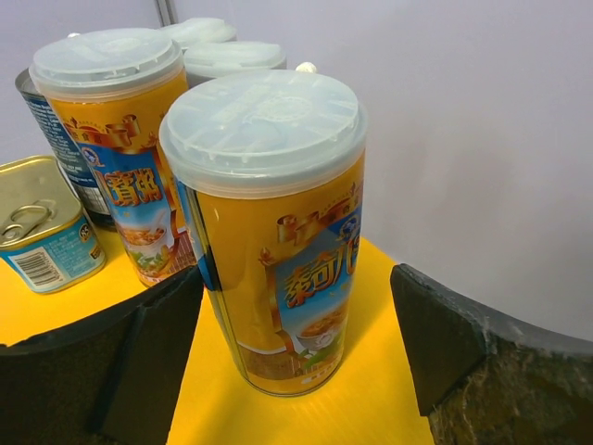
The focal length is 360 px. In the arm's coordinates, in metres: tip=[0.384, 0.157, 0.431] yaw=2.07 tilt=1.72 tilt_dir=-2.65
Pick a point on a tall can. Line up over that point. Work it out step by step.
Tall can: at (264, 146)
Where the gripper would land: (298, 272)
Offset right in the image ≈ -0.007 m
Offset up in the image ≈ -0.011 m, ignoring height (the point only appears above the landing spot because of the viewpoint)
Image right, in the arm's axes = (cos(yaw), sin(yaw)) = (cos(2.07), sin(2.07)) = (-0.479, 0.878)
Image up, in the arm's axes = (-sin(yaw), cos(yaw)) = (-0.878, -0.479)
Move = offset right × image right + offset up × image up = -0.007 × (-0.479, 0.878) + (-0.011) × (-0.878, -0.479) = (0.013, -0.001) m
Target = tip + move = (0.384, 0.157) + (0.013, -0.001) = (0.397, 0.156) m
Distance to move = √(0.013² + (-0.001)²) = 0.013 m
Lined up before the move (within 0.02 m)? 0.013 < 0.02, so yes
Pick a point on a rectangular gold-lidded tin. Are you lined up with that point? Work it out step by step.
Rectangular gold-lidded tin: at (50, 246)
Where the gripper would land: (298, 272)
Offset right in the image ≈ -0.154 m
Offset up in the image ≈ 0.058 m
Image right, in the arm's axes = (cos(yaw), sin(yaw)) = (cos(2.07), sin(2.07)) = (-0.479, 0.878)
Image up, in the arm's axes = (-sin(yaw), cos(yaw)) = (-0.878, -0.479)
Move = offset right × image right + offset up × image up = -0.154 × (-0.479, 0.878) + 0.058 × (-0.878, -0.479) = (0.023, -0.163) m
Target = tip + move = (0.384, 0.157) + (0.023, -0.163) = (0.407, -0.006) m
Distance to move = √(0.023² + (-0.163)²) = 0.165 m
Lined up (within 0.02 m)? 0.165 ≥ 0.02, so no
